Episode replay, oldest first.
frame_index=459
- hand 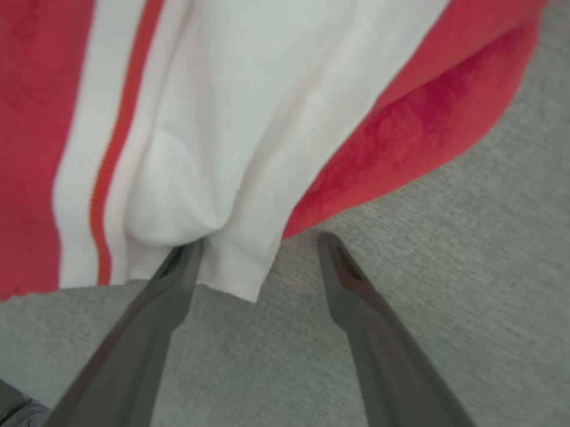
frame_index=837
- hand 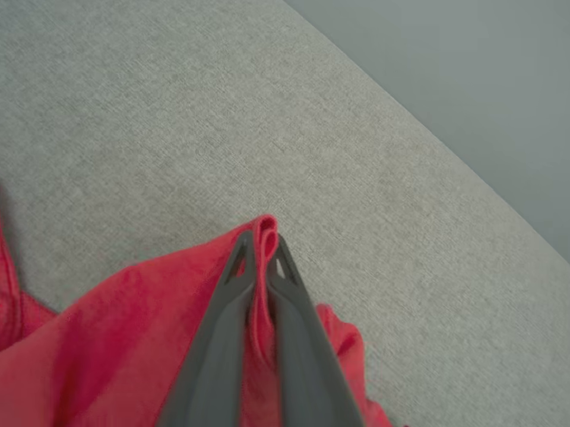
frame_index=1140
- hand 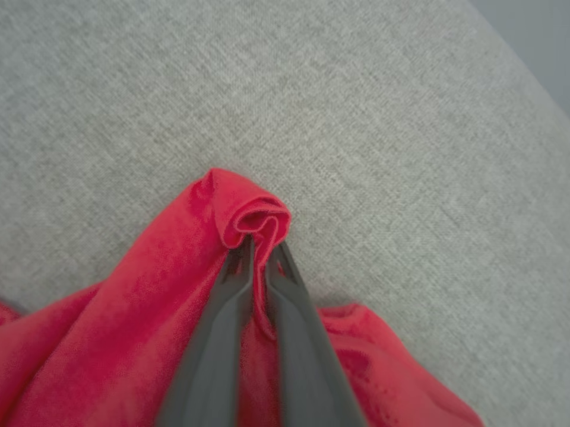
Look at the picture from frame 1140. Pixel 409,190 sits 10.9 centimeters from the camera.
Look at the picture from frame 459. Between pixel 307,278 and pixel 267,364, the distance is 4.2 centimeters.
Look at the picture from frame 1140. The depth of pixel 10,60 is 7.7 centimeters.
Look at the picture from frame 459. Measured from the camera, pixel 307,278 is 11.6 centimeters away.
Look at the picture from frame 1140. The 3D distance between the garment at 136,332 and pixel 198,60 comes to 8.6 centimeters.
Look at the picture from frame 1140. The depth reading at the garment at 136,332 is 7.8 centimeters.
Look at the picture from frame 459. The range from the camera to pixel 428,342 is 11.5 centimeters.
